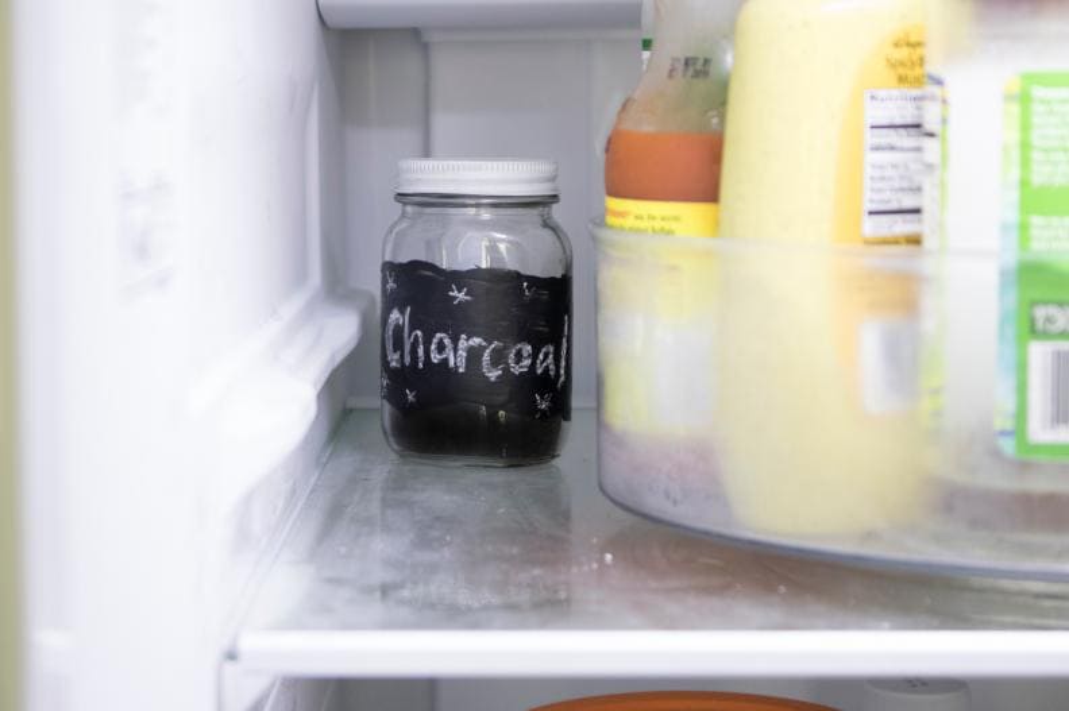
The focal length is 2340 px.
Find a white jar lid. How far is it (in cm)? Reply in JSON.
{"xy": [477, 177], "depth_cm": 102.5}
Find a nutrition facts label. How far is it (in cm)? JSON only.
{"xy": [894, 165], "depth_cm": 84.3}
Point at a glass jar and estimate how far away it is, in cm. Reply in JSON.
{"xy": [475, 313], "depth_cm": 101.8}
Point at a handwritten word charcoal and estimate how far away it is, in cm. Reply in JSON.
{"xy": [475, 340], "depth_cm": 102.0}
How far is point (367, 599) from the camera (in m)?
0.848
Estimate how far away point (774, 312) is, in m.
0.840
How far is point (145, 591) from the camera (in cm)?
75.3
